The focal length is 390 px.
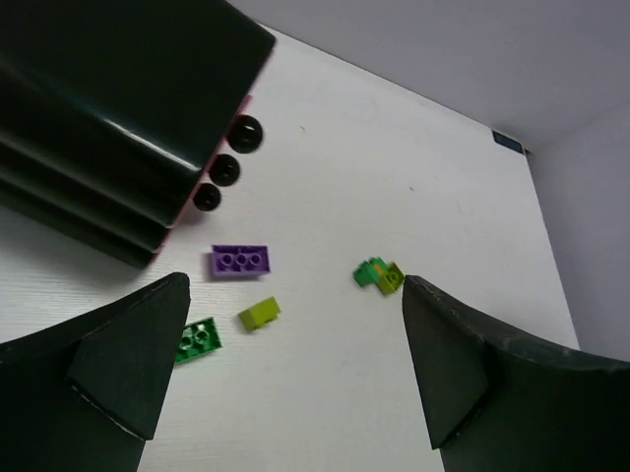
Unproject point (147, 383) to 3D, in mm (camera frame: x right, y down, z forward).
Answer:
(-48, 43, 114)

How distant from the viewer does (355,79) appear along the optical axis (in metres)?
0.652

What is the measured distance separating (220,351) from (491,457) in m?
0.346

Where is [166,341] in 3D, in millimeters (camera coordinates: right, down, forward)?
(-47, 34, 128)

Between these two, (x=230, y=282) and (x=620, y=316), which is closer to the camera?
(x=230, y=282)

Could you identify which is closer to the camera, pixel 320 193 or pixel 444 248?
pixel 320 193

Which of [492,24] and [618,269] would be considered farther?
[618,269]

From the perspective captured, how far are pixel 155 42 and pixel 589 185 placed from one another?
89.1 centimetres

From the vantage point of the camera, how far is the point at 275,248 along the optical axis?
46.5 cm

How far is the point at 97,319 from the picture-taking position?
97 millimetres

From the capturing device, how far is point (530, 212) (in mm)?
799

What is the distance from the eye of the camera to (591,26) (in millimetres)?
600

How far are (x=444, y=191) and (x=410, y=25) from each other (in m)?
0.272

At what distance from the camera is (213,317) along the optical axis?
400mm

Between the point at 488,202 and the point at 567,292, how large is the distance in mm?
283

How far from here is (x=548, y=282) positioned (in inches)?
29.43

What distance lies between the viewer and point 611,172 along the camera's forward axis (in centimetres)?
77.6

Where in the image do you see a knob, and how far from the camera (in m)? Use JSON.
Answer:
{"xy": [224, 170], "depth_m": 0.347}
